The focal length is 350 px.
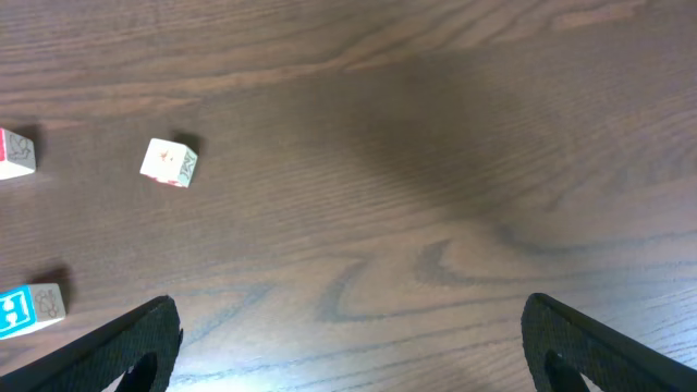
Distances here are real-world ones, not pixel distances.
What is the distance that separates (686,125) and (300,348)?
0.439m

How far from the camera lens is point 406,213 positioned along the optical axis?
319mm

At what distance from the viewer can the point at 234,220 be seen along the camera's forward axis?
307 mm

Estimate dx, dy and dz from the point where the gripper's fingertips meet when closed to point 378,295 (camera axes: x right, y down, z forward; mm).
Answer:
(29, 52, 208)

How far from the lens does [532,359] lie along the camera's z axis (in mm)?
89

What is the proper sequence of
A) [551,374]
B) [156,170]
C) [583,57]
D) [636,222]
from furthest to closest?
[583,57] → [636,222] → [156,170] → [551,374]

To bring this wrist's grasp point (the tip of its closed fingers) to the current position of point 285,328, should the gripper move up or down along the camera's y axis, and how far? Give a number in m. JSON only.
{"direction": "down", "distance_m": 0.076}

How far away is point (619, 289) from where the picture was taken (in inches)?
12.57

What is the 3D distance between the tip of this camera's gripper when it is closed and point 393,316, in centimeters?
22.1

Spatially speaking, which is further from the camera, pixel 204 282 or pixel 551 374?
pixel 204 282

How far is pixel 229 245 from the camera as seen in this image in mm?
303

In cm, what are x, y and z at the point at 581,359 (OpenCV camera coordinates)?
(4.7, 3.3, 7.0)

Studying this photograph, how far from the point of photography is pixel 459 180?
0.329 metres

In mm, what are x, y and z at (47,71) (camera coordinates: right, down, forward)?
(-275, -114, 323)

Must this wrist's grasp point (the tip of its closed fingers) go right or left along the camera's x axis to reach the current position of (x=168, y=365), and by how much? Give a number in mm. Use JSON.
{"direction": "left", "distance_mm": 46}

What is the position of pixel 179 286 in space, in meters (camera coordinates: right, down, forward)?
(-0.138, 0.077, 0.293)

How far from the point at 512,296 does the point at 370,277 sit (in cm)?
12.7

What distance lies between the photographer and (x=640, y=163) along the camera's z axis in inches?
13.62

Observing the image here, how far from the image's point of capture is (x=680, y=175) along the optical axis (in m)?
0.346

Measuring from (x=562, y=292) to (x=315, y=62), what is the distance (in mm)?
313

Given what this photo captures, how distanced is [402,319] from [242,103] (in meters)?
0.241

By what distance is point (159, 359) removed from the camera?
88 mm

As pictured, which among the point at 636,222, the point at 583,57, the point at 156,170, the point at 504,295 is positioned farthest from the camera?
the point at 583,57

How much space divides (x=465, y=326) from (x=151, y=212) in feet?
0.944

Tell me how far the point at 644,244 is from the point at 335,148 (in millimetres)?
304

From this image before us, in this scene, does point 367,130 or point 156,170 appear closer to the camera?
point 156,170

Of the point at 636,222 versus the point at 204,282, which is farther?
the point at 636,222
